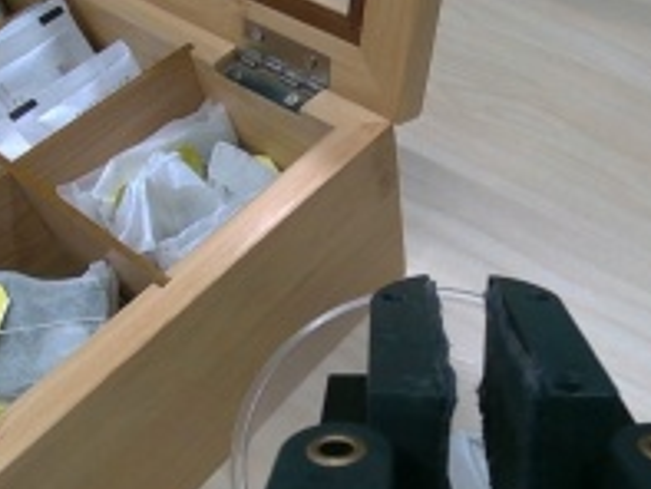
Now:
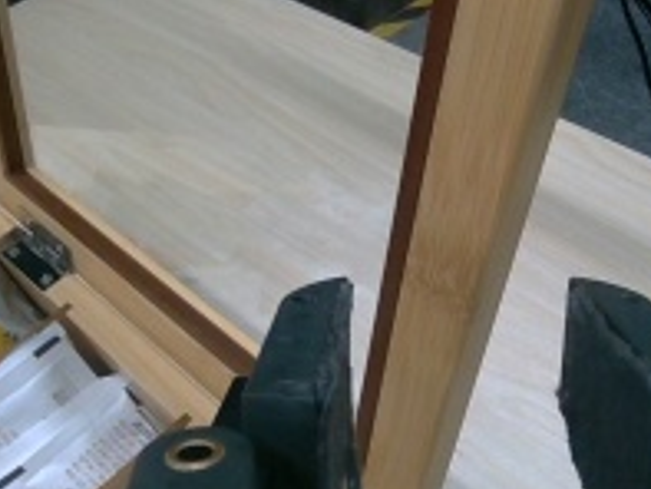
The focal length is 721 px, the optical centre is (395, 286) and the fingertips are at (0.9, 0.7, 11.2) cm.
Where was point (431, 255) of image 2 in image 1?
out of view
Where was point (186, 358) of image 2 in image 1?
[186, 0]
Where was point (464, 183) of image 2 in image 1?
out of view
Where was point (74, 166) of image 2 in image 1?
out of view
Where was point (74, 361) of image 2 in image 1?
[76, 38]
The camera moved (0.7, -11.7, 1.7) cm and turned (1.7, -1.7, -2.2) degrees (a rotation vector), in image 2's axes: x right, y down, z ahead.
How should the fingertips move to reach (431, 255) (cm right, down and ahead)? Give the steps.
Match in image 1: out of view, so can't triangulate
Estimated depth ≈ 14.4 cm
Right of the camera = (x − centre x) × depth / focal length = (431 − 395) × 14.4 / 721 = 0.7 cm
Down from the camera = (y − centre y) × depth / focal length = (255 − 286) × 14.4 / 721 = -0.6 cm
Offset = (right, down, depth) − fingertips = (0.7, -0.6, 14.4) − (0.9, 0.7, 11.2) = (-0.2, -1.3, 3.2) cm
Is that point where the fingertips would close? no
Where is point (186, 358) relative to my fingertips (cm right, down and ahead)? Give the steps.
Match in image 1: (186, 0)
Lens distortion: small
Without the rotation = (186, 0) rotated by (-1.7, 1.7, 2.2) degrees = (222, 19)
Parallax in y = 19 − 358 = -339 px
Pixels from centre = 19 − 286 = -267 px
Depth = (focal length × move down − pixels from centre × move ahead) / parallax = (721 × (-11.7) − (-267) × 1.7) / (-339) = (-8435.7 − (-453.9)) / (-339) = -7981.8 / (-339) = 23.5 cm
Right of the camera = (x − centre x) × depth / focal length = (186 − 395) × 23.5 / 721 = -6.8 cm
Down from the camera = (y − centre y) × depth / focal length = (358 − 286) × 23.5 / 721 = 2.3 cm
Offset = (right, down, depth) − fingertips = (-6.8, 2.3, 23.5) − (0.9, 0.7, 11.2) = (-7.7, 1.6, 12.3) cm
Is that point where the fingertips would close? no
